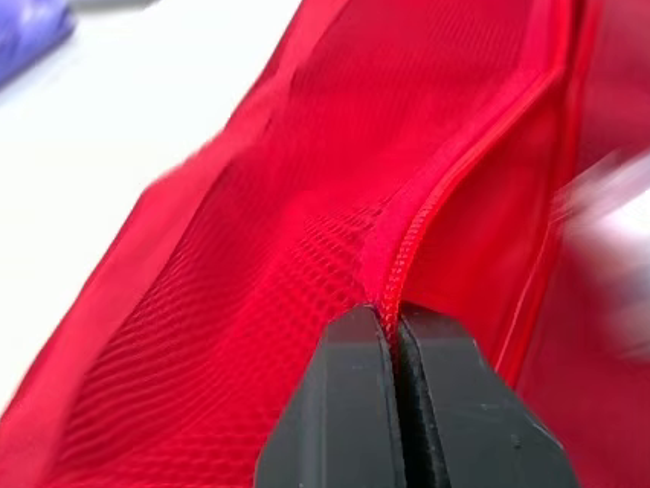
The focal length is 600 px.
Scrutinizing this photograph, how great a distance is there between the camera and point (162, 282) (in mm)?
168

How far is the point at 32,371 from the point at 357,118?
0.135 meters

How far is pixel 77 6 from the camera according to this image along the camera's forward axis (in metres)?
0.470

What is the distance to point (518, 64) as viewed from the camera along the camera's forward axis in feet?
0.691

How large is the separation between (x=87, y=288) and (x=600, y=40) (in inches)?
7.51

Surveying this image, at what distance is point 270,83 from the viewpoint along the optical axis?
25.2 cm

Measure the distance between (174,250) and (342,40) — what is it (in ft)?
0.427

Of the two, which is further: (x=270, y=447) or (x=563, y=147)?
(x=563, y=147)

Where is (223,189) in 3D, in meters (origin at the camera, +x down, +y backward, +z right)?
(-0.017, -0.189, -0.032)

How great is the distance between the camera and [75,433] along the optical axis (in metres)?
0.136

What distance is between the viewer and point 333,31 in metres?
0.262

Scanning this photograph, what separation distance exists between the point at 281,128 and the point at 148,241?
64 mm

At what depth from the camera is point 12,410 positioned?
0.535ft

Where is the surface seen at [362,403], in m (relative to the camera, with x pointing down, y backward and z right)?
(0.018, -0.066, 0.004)

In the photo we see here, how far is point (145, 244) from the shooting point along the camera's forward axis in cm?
18.7

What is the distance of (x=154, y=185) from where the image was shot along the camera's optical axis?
224 millimetres

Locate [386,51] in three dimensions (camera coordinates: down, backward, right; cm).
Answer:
(-7.7, -24.3, 2.5)

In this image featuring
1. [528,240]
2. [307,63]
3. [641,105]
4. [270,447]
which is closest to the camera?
[270,447]

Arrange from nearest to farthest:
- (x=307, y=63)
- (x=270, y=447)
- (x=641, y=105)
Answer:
(x=270, y=447) < (x=641, y=105) < (x=307, y=63)

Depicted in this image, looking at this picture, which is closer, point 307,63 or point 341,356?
point 341,356

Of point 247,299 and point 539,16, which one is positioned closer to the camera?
point 247,299

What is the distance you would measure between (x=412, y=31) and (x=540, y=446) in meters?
0.217

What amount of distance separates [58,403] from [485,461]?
0.120m
